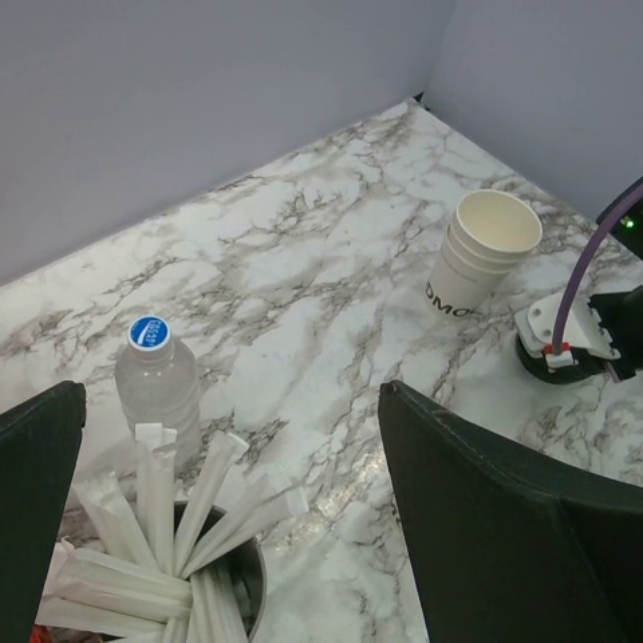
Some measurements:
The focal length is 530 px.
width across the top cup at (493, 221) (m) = 0.086
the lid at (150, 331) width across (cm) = 2.8
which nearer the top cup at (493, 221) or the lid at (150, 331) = lid
